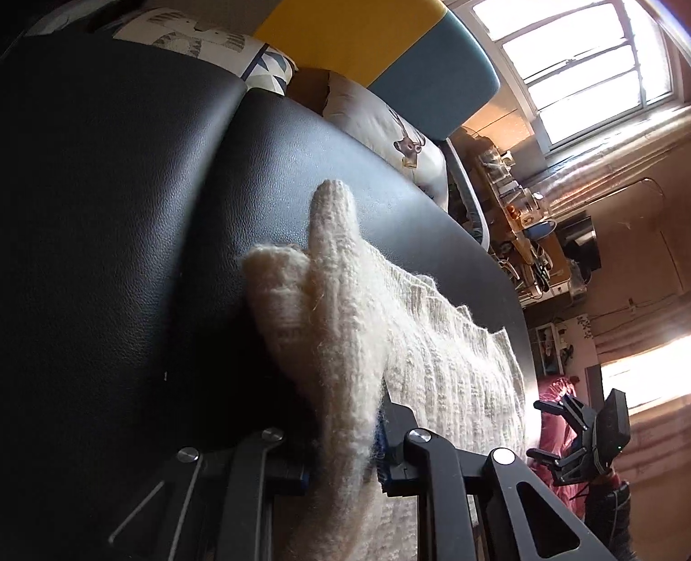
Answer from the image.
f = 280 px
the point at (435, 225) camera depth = 440 mm
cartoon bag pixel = no cartoon bag in this image
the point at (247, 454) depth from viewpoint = 66 mm
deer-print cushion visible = yes
